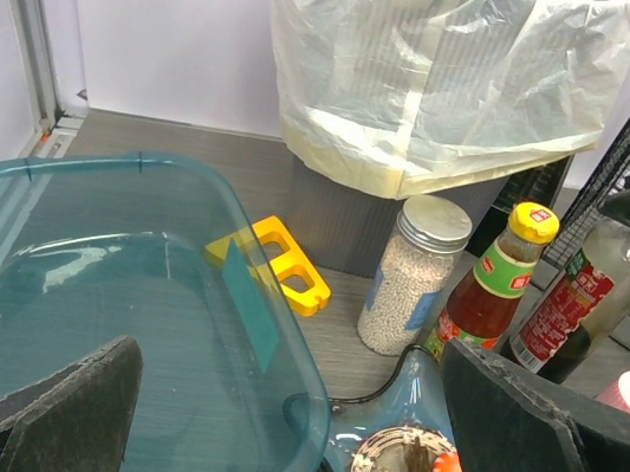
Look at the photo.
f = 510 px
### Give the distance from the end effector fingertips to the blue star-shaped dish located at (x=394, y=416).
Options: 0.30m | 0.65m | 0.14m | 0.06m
0.30m

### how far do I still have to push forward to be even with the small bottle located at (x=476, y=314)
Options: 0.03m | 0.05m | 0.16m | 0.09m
0.16m

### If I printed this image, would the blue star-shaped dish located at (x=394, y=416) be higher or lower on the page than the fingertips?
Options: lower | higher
lower

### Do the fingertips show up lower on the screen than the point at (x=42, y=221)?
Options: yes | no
yes

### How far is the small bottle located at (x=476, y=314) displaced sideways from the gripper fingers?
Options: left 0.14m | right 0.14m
right 0.14m

